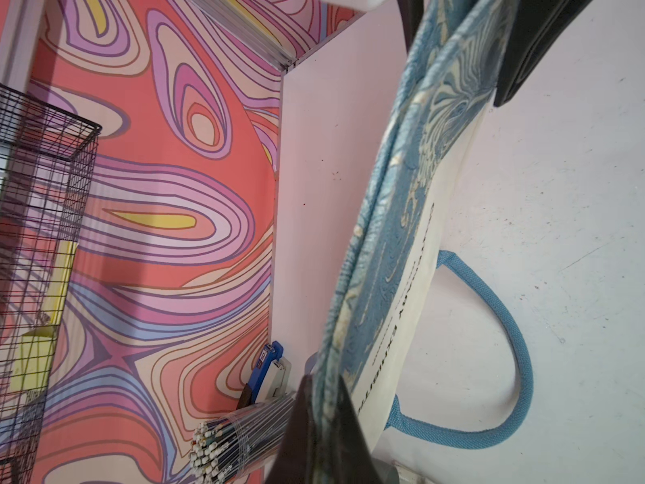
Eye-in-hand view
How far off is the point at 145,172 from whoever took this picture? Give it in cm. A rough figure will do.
49 cm

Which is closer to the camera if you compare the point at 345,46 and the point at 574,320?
the point at 574,320

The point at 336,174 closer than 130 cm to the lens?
yes

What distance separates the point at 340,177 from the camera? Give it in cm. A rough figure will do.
53 cm

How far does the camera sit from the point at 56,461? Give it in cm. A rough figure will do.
38 cm

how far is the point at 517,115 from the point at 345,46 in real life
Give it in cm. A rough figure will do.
39 cm

